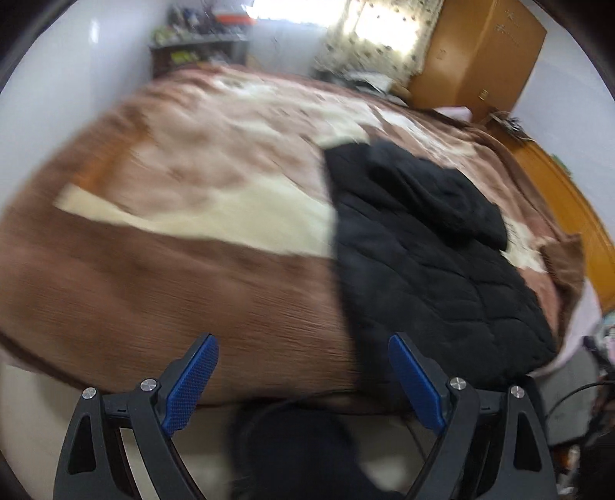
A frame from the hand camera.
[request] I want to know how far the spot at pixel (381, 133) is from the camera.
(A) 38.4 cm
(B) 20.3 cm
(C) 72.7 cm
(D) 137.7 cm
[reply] (C) 72.7 cm
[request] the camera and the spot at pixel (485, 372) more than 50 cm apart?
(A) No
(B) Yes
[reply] (A) No
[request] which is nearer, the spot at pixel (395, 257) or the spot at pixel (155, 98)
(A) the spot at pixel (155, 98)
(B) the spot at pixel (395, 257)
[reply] (B) the spot at pixel (395, 257)
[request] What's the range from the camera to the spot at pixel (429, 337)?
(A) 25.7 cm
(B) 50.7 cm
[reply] (A) 25.7 cm
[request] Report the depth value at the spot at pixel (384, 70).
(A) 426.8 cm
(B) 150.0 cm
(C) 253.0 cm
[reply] (B) 150.0 cm
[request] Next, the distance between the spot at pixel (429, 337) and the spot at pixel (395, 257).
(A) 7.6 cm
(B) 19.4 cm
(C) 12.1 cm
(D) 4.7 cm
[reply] (C) 12.1 cm
